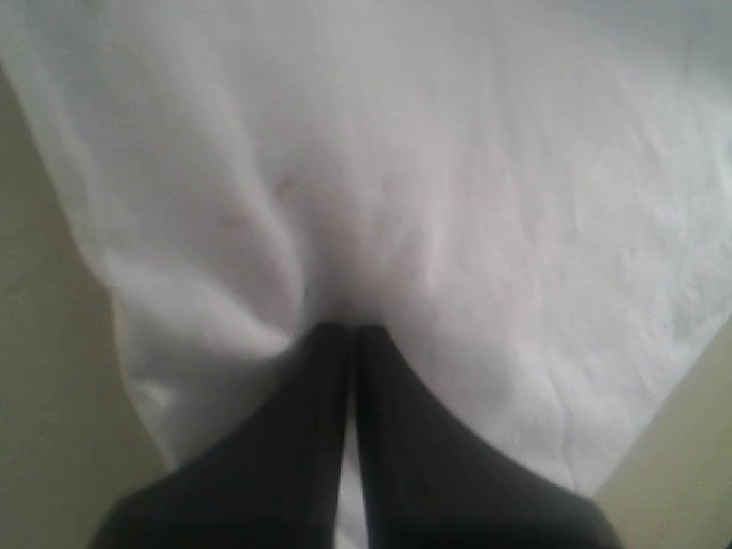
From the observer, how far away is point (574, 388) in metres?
0.189

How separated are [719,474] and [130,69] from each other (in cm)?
31.5

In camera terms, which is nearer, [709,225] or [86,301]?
[86,301]

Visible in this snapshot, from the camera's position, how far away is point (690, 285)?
0.224 metres

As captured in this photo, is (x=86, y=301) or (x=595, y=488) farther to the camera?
(x=595, y=488)

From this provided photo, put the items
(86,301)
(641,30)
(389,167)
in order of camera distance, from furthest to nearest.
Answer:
1. (641,30)
2. (389,167)
3. (86,301)

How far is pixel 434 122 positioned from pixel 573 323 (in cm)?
8.8

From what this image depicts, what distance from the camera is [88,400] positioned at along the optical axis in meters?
0.100

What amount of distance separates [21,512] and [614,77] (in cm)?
18.5

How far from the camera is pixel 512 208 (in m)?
0.160

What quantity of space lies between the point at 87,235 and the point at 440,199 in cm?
8.2

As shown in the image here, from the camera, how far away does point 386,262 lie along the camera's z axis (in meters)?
0.135

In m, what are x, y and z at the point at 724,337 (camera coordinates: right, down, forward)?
(0.161, 0.040, 0.254)

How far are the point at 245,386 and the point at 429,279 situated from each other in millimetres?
53

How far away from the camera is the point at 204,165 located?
106mm

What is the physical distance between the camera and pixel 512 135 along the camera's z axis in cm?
15.4

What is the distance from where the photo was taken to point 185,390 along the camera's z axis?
11.1 centimetres

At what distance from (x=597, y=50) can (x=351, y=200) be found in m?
0.096

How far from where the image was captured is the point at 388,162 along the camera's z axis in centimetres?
13.1

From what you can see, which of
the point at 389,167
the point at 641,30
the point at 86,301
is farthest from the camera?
the point at 641,30

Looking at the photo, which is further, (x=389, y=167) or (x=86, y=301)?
(x=389, y=167)

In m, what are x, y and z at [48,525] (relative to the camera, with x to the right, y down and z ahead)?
(-0.054, 0.047, 0.097)

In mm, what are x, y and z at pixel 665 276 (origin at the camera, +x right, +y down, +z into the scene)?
(112, 10, 211)
